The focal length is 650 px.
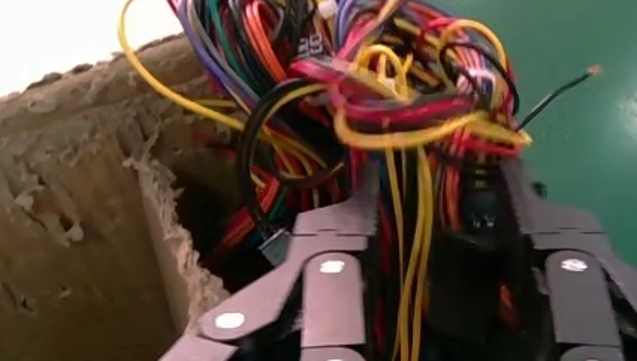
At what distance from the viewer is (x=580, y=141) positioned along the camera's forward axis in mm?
1349

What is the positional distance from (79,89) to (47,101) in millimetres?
10

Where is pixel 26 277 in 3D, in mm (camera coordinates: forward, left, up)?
(256, 107, -36)

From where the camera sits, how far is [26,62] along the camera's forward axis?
61.7cm

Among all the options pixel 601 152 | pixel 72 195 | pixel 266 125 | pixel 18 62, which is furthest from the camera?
pixel 601 152

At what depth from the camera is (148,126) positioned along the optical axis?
0.746 ft

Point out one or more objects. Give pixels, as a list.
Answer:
- power supply [386,107]

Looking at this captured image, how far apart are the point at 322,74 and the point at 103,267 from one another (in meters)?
0.148

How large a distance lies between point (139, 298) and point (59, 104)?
110 mm

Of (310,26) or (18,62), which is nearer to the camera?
(310,26)

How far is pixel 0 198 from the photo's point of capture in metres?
0.225

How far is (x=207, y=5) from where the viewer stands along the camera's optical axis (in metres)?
0.182

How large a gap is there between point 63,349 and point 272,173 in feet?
0.505

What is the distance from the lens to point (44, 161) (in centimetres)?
22.1

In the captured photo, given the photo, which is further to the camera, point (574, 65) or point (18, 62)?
point (574, 65)

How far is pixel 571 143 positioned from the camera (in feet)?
4.432

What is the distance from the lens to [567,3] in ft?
5.294

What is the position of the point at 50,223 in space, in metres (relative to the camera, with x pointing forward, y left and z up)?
(0.241, 0.093, -0.015)
